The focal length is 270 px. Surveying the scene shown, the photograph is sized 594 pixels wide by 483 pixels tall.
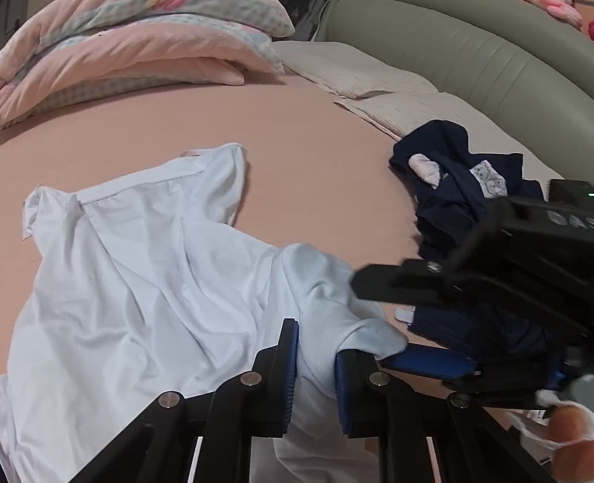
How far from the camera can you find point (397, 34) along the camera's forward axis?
779 millimetres

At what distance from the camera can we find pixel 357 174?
38.7 centimetres

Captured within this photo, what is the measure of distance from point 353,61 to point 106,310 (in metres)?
1.008

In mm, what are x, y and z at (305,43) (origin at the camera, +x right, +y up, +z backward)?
(23, 847, -925)

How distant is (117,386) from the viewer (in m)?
0.141

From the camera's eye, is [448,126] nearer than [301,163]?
No

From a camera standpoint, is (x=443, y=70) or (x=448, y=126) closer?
(x=448, y=126)

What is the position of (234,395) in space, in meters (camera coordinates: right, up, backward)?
(-0.019, -0.044, -0.068)

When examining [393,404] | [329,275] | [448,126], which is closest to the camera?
[393,404]

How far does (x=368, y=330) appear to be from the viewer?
0.103m

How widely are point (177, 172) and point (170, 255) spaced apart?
0.136 m

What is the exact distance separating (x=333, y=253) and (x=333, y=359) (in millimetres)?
182

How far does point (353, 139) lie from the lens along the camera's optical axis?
469mm

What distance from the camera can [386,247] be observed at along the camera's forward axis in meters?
0.292

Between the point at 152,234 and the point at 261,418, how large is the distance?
21.9 cm

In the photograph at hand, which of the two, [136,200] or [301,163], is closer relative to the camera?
[136,200]

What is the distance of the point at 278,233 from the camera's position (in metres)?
0.281

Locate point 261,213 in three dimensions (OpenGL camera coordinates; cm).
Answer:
(-3.9, 3.1, -29.5)

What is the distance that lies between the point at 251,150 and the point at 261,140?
0.037m

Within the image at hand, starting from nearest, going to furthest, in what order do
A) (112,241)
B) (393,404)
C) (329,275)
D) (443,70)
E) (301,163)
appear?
(393,404)
(329,275)
(112,241)
(301,163)
(443,70)

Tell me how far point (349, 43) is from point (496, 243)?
1.351 m

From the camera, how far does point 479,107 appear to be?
0.628m

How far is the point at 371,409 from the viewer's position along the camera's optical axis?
0.217 ft
